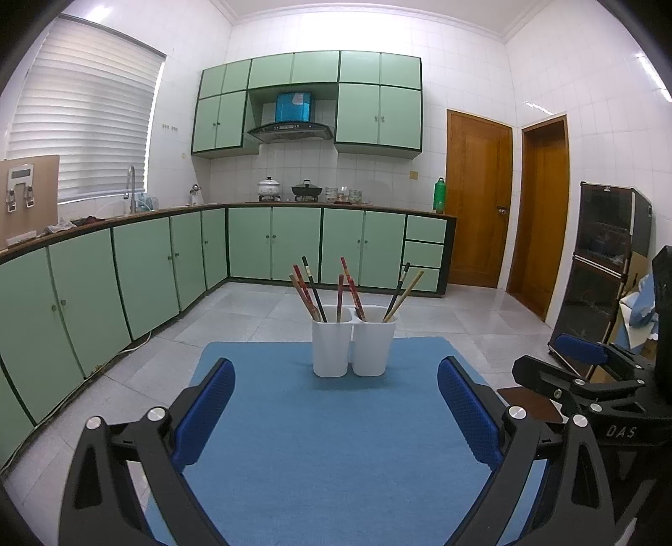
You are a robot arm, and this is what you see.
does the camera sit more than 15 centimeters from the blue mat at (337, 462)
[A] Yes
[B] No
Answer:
[A]
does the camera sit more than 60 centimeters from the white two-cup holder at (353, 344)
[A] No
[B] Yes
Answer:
[A]
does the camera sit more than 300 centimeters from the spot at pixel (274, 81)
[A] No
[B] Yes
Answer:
[A]
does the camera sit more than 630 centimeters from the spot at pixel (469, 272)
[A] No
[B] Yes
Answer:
[A]
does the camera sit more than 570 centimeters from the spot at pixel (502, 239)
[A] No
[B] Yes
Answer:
[A]
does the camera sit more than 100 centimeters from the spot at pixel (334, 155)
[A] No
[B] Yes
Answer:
[B]
